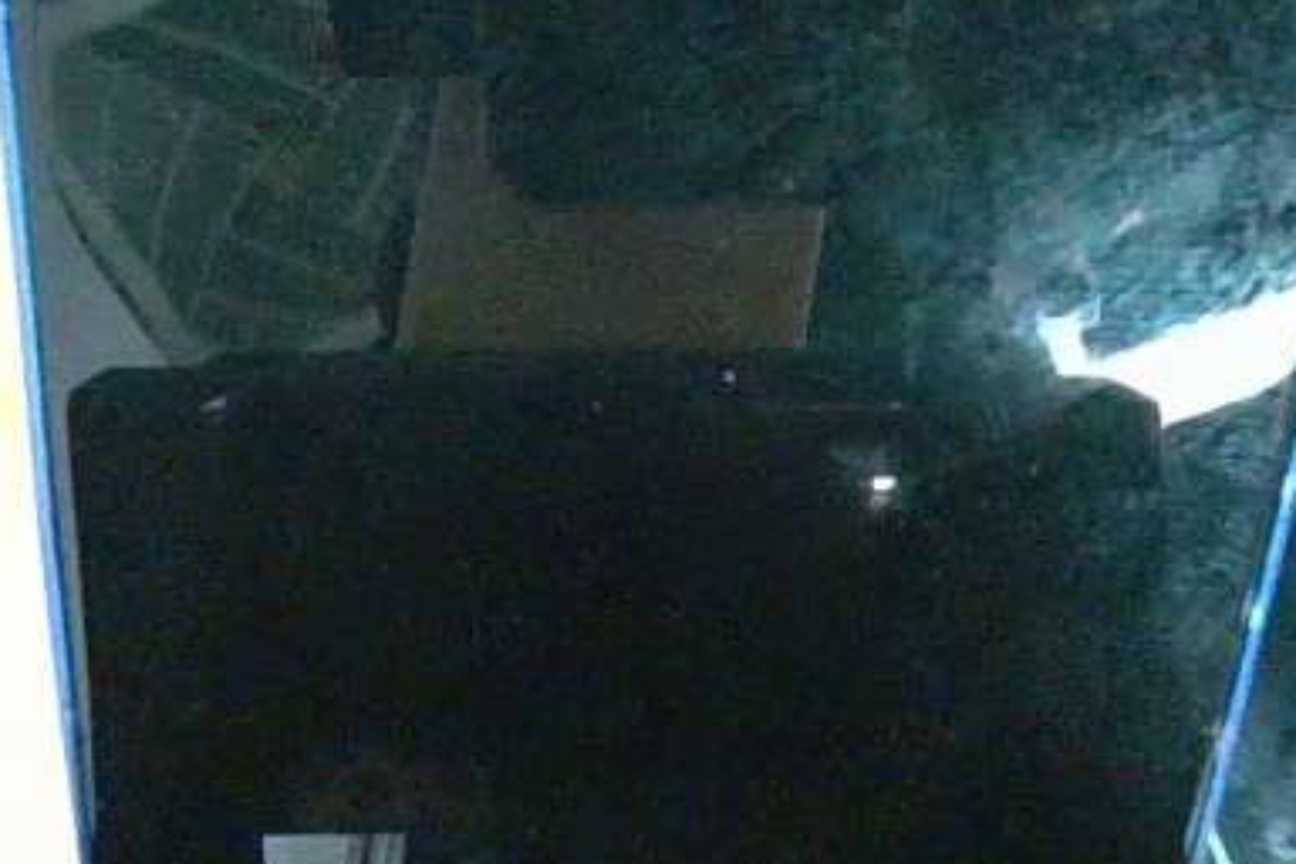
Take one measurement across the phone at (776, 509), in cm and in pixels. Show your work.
Actual size ≈ 7.3 cm
Edge pixels: (45, 509), (1287, 509)
Size in the image = 1287 - 45 = 1242 px
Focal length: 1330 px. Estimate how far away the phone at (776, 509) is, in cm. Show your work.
Depth = focal length × actual size / size in the image = 1330 × 7.3 / 1242 = 7.8 cm
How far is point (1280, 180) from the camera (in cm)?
7.3
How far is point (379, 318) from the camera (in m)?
0.07
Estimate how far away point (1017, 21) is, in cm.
6.9
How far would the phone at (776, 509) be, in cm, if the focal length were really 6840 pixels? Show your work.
Depth = focal length × actual size / size in the image = 6840 × 7.3 / 1242 = 40.2 cm
